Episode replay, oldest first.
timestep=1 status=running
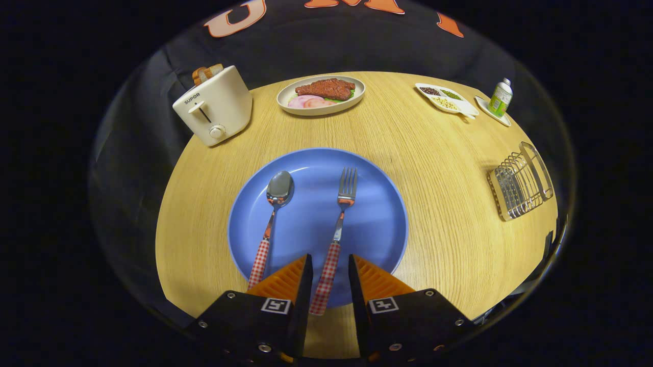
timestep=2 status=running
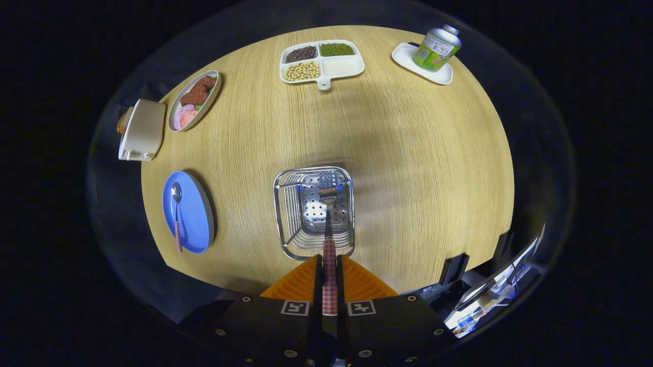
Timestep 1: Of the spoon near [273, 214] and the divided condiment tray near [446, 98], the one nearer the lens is the spoon.
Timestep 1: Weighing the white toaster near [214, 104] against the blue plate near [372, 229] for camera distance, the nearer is the blue plate.
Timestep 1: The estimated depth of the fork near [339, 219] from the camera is 188 mm.
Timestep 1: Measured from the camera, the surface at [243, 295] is 66 mm away.
